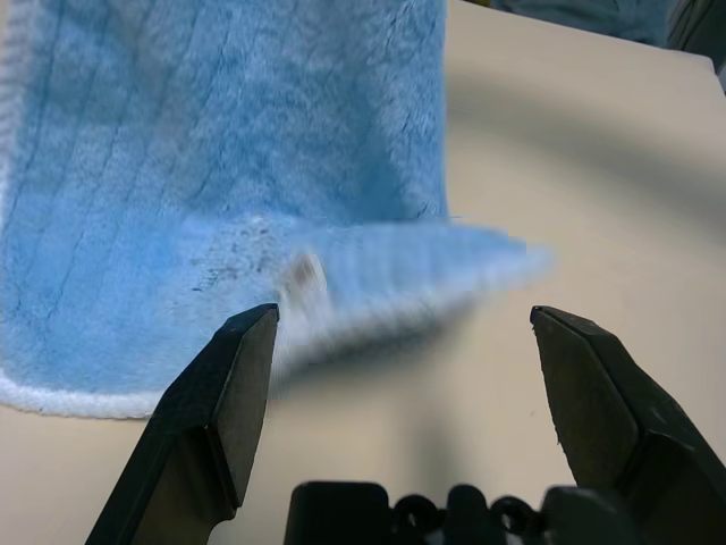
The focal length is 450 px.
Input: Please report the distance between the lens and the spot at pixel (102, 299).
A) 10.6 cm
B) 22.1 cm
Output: B)
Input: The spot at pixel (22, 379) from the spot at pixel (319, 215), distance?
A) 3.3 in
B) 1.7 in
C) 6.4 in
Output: C)
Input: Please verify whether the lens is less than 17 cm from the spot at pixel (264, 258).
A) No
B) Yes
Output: A)
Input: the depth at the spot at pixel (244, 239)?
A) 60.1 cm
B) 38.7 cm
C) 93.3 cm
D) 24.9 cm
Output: D)
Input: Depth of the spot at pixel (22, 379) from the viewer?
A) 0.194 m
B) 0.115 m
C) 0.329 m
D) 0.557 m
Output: A)
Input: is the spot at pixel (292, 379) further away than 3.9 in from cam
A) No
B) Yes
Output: B)
